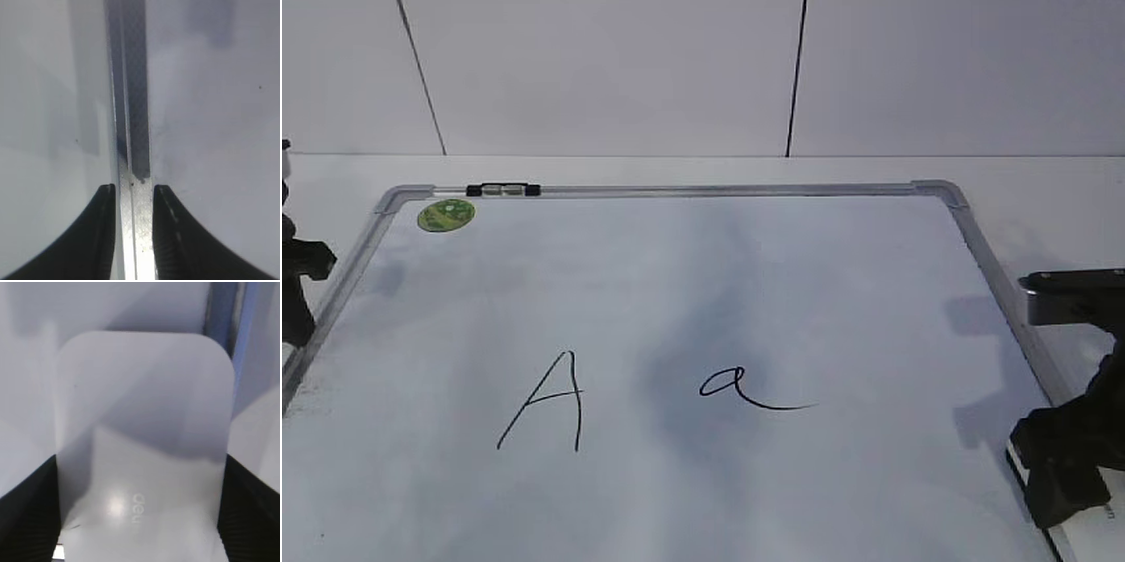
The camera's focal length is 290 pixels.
### Based on the hand-eye camera, up or down to aim at the grey frame rail at (132, 116)?
Move the hand up.

### If the hand keeps moving straight where it points, how far until the fingertips are level with the grey frame rail at (132, 116)?
Estimated 3.2 cm.

